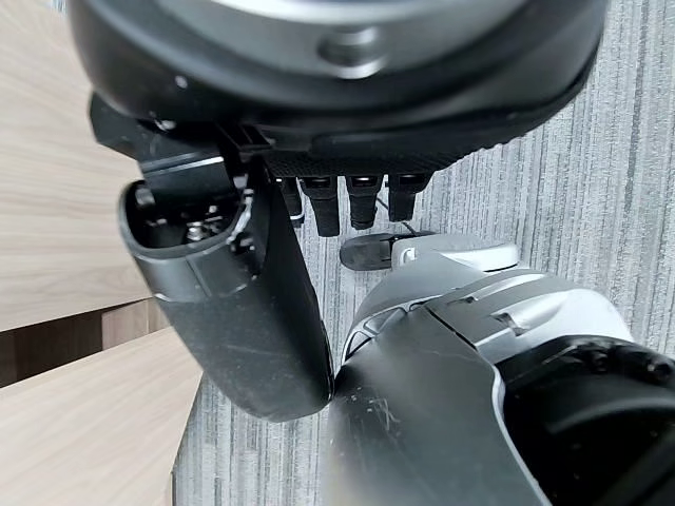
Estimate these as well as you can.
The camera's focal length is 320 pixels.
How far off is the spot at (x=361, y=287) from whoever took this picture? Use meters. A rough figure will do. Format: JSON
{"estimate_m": 0.62}
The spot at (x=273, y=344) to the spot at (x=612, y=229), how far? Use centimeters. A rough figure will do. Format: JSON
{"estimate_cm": 69}
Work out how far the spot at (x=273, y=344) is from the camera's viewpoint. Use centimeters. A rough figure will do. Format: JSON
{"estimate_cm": 8}
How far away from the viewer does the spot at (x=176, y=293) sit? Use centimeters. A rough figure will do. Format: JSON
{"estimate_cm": 6}
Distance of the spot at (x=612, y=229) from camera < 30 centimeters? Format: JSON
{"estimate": false}
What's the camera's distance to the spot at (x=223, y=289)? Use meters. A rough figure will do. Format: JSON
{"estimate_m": 0.06}
